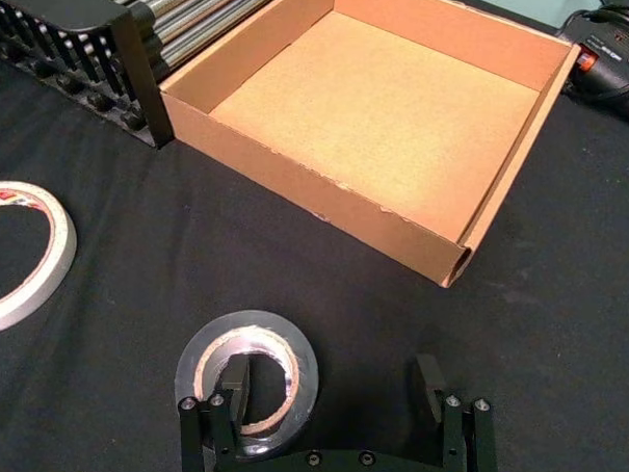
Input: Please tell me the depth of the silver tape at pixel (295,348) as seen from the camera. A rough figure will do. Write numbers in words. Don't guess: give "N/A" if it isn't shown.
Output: Seven inches
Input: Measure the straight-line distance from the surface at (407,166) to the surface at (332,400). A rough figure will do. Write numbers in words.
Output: Six inches
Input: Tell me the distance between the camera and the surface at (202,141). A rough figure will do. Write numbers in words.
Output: Ten inches
